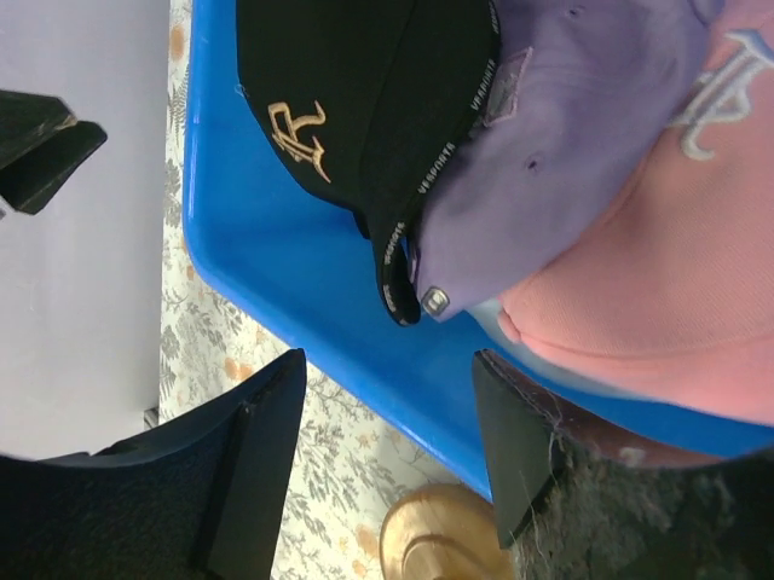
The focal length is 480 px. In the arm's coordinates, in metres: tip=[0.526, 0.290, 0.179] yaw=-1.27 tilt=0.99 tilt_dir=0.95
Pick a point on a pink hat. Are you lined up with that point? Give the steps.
Pink hat: at (654, 307)
Going straight down, the gripper lands at: (493, 324)
Offset right in the image ≈ 0.060 m
Offset up in the image ≈ 0.014 m
Image right, in the arm's axes = (cos(yaw), sin(yaw)) = (cos(-1.27), sin(-1.27)) = (0.296, -0.955)
Image up, in the arm's axes = (-sin(yaw), cos(yaw)) = (0.955, 0.296)
Move = offset right × image right + offset up × image up = 0.060 × (0.296, -0.955) + 0.014 × (0.955, 0.296) = (0.031, -0.053) m
Target = tip + move = (0.526, 0.290) + (0.031, -0.053) = (0.557, 0.237) m
Distance to move = √(0.031² + (-0.053)²) = 0.061 m
Lined up (within 0.02 m)? 0.061 ≥ 0.02, so no
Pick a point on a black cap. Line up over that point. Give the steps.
Black cap: at (364, 91)
Going straight down, the gripper lands at: (493, 324)
Offset right in the image ≈ -0.060 m
Offset up in the image ≈ 0.100 m
Image right, in the arm's axes = (cos(yaw), sin(yaw)) = (cos(-1.27), sin(-1.27)) = (0.296, -0.955)
Image up, in the arm's axes = (-sin(yaw), cos(yaw)) = (0.955, 0.296)
Move = offset right × image right + offset up × image up = -0.060 × (0.296, -0.955) + 0.100 × (0.955, 0.296) = (0.078, 0.087) m
Target = tip + move = (0.526, 0.290) + (0.078, 0.087) = (0.604, 0.377) m
Distance to move = √(0.078² + 0.087²) = 0.117 m
Already lined up (within 0.02 m)? 0.117 ≥ 0.02, so no
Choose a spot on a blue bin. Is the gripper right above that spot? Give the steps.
Blue bin: at (278, 250)
Going straight down, the gripper lands at: (493, 324)
Offset right in the image ≈ -0.190 m
Offset up in the image ≈ 0.023 m
Image right, in the arm's axes = (cos(yaw), sin(yaw)) = (cos(-1.27), sin(-1.27)) = (0.296, -0.955)
Image up, in the arm's axes = (-sin(yaw), cos(yaw)) = (0.955, 0.296)
Move = offset right × image right + offset up × image up = -0.190 × (0.296, -0.955) + 0.023 × (0.955, 0.296) = (-0.034, 0.188) m
Target = tip + move = (0.526, 0.290) + (-0.034, 0.188) = (0.492, 0.478) m
Distance to move = √((-0.034)² + 0.188²) = 0.191 m
Lined up (within 0.02 m)? 0.191 ≥ 0.02, so no
